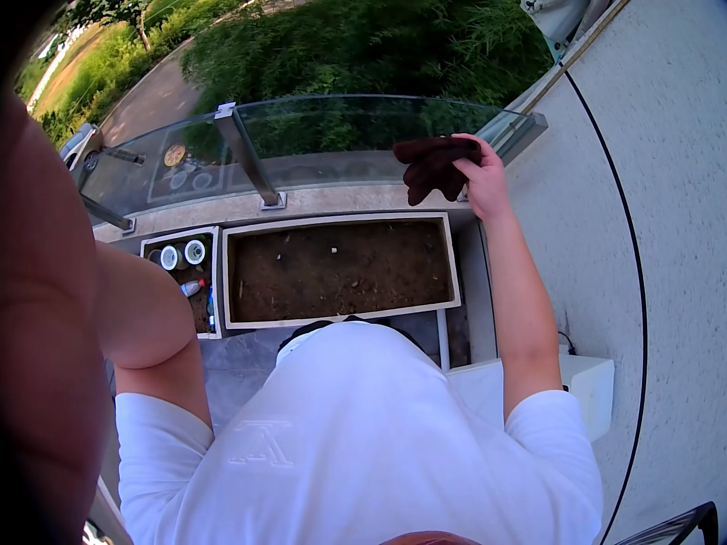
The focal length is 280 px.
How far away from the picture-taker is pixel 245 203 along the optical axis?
1144 mm

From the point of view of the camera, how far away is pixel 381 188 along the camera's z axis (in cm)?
117.9

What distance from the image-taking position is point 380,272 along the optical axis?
1.282m

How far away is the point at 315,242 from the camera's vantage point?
1.283 meters

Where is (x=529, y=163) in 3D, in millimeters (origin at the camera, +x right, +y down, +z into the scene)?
(601, -406, 839)

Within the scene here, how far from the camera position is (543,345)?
0.328 metres

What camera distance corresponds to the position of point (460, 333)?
5.113ft

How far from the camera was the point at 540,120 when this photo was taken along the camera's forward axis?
0.611 meters

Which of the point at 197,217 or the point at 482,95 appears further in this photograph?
the point at 482,95

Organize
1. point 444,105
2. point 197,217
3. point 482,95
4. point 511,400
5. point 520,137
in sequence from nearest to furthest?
1. point 511,400
2. point 520,137
3. point 197,217
4. point 482,95
5. point 444,105

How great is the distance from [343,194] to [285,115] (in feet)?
6.103

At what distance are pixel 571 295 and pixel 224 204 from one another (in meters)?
1.397

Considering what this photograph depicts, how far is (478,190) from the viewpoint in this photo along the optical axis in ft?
1.243

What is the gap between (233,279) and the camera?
1232mm

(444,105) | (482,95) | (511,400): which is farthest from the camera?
(444,105)

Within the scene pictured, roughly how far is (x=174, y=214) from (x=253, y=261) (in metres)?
0.467

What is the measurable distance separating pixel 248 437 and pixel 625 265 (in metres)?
0.848

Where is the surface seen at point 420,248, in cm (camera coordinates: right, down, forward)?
(26.9, -11.2, 129.5)

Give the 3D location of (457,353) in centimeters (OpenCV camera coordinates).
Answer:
(53.9, 47.9, 151.8)

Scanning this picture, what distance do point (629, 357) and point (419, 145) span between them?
2.447ft

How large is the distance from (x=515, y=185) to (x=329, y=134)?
6.331ft

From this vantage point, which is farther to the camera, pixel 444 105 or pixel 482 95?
pixel 444 105
